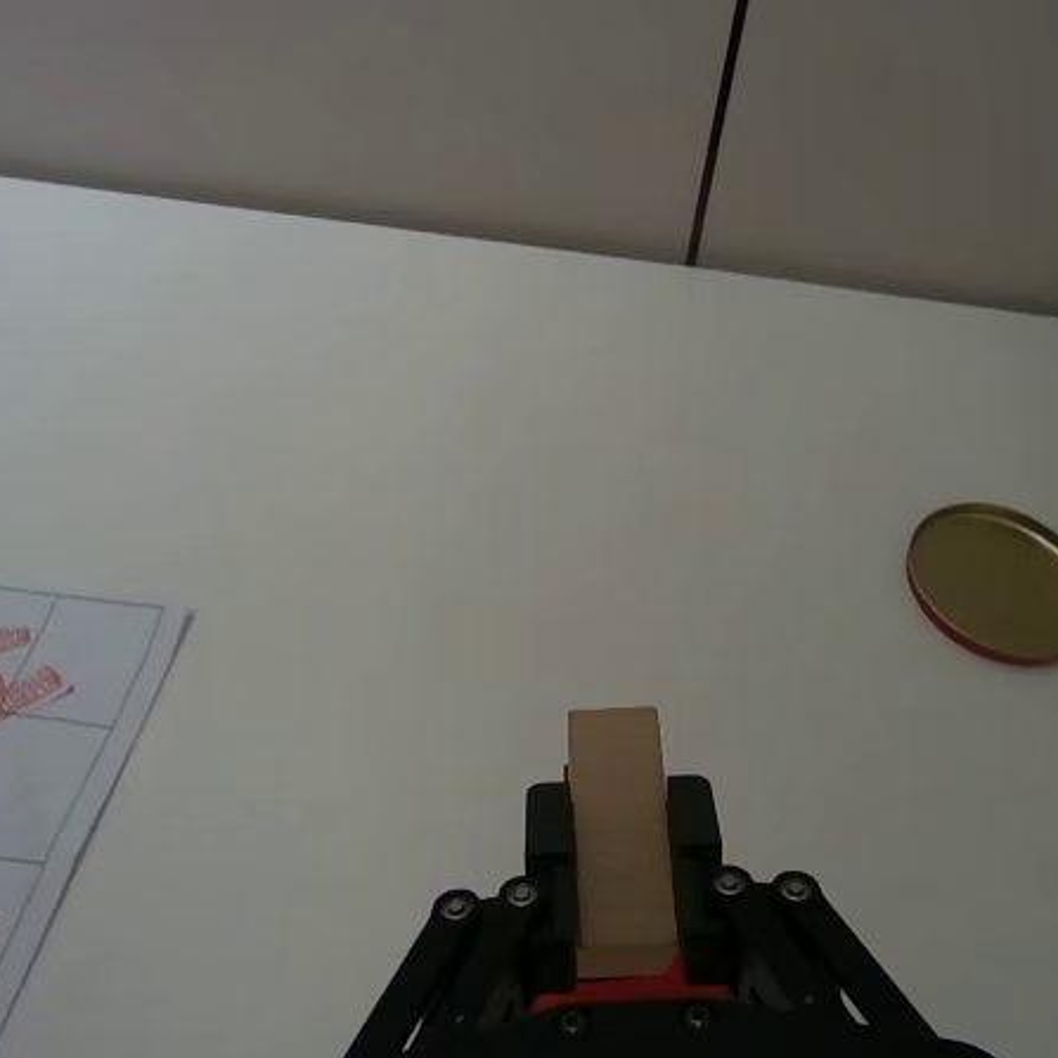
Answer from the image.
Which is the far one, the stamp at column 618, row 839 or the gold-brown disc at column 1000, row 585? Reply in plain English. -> Between the stamp at column 618, row 839 and the gold-brown disc at column 1000, row 585, the more distant from the lens is the gold-brown disc.
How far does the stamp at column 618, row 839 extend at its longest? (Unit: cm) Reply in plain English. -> The actual length of the stamp at column 618, row 839 is close to 4.6 centimeters.
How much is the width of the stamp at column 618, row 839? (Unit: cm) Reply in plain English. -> The breadth of the stamp at column 618, row 839 is about 1.6 centimeters.
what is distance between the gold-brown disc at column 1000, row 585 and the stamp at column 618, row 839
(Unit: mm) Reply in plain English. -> Between the gold-brown disc at column 1000, row 585 and the stamp at column 618, row 839, the distance is 191 millimeters.
